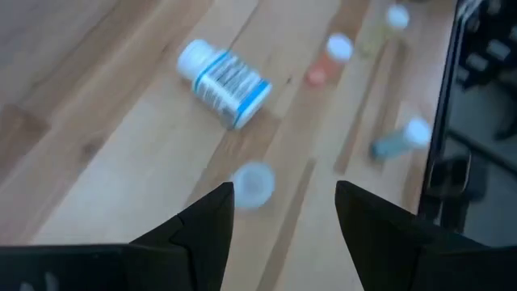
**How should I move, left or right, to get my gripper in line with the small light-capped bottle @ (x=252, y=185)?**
left

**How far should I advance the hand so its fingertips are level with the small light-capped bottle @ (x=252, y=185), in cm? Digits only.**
7.7

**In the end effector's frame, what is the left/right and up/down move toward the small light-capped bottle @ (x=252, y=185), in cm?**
left 1.7 and down 3.7

